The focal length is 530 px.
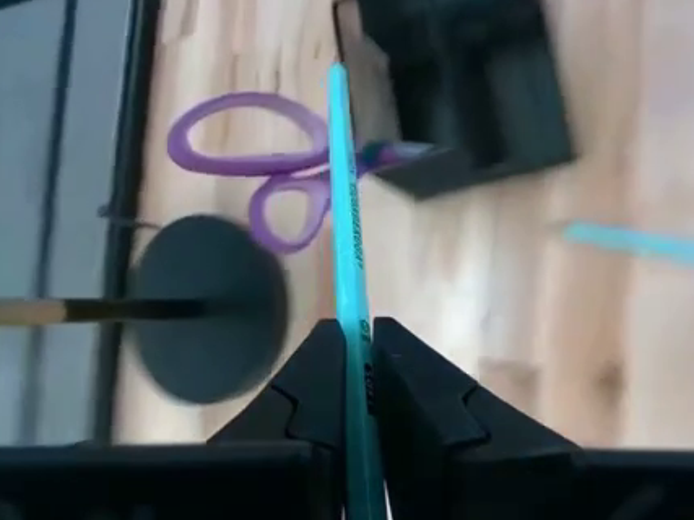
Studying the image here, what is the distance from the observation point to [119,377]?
472mm

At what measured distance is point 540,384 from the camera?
32.2 cm

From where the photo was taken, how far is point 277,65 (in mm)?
423

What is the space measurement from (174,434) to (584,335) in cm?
33.0

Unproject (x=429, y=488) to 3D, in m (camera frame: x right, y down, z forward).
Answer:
(0.010, 0.028, 0.065)

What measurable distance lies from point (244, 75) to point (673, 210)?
1.068ft

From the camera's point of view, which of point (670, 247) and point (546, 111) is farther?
point (546, 111)

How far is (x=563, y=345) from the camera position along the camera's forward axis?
1.045 feet

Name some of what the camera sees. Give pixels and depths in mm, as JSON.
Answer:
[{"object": "teal pen", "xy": [348, 216], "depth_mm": 123}]

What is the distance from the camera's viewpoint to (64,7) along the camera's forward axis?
6.368 feet

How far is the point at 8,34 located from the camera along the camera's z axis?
82.55 inches

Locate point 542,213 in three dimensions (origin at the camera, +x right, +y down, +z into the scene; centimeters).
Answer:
(11.8, -2.8, 32.9)

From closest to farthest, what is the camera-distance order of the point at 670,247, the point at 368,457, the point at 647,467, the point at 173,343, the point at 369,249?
the point at 647,467 → the point at 368,457 → the point at 670,247 → the point at 369,249 → the point at 173,343

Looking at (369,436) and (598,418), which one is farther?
(598,418)

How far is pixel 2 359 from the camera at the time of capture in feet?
6.10

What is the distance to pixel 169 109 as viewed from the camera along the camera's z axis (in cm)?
47.2

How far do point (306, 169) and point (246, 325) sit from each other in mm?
172

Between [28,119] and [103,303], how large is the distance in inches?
82.08
